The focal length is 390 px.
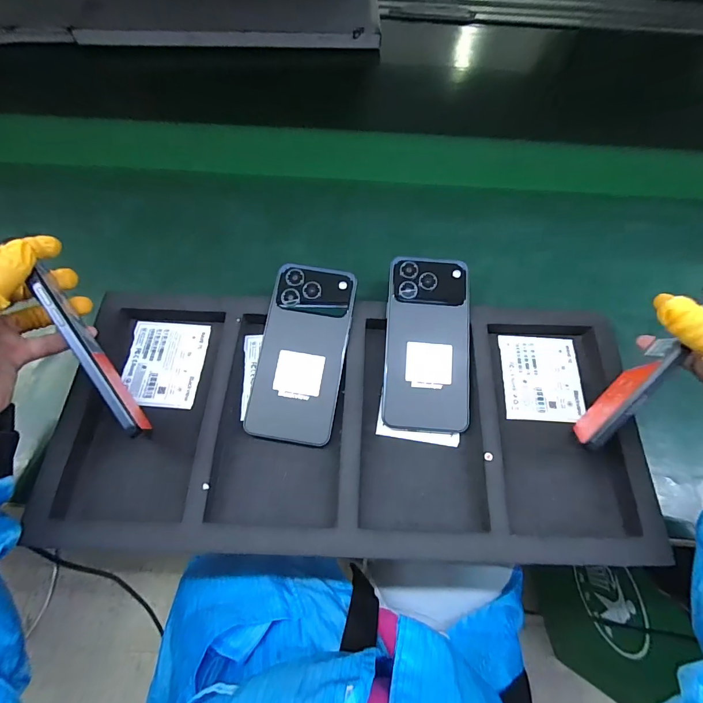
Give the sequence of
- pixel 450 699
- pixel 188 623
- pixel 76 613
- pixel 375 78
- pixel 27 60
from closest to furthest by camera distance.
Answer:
pixel 450 699
pixel 188 623
pixel 27 60
pixel 375 78
pixel 76 613

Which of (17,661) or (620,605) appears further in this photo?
(620,605)

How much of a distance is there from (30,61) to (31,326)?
542mm

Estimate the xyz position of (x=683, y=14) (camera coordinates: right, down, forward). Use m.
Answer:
(0.559, -0.568, 0.650)

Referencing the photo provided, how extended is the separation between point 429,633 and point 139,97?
2.929 feet

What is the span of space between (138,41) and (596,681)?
54.71 inches

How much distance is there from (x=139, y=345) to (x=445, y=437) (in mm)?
301

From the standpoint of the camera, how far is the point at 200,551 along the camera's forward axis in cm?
28.4

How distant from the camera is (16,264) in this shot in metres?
0.251

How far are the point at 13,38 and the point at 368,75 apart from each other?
1.807 ft

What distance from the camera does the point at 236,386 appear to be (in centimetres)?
34.9

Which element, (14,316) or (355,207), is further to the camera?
(355,207)

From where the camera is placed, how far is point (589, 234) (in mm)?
473

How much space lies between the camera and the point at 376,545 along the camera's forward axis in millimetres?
289

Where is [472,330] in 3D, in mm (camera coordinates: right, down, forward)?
(113, -20, 361)

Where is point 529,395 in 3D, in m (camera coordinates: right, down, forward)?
(0.165, 0.040, 0.358)

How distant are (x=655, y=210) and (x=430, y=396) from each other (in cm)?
39.3

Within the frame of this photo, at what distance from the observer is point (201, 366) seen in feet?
1.205

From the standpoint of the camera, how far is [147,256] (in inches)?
17.08

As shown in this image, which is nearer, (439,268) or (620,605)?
(439,268)

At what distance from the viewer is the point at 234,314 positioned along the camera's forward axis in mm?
368

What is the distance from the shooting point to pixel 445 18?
64.3 cm

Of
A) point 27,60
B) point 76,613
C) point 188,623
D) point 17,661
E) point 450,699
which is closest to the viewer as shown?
point 450,699
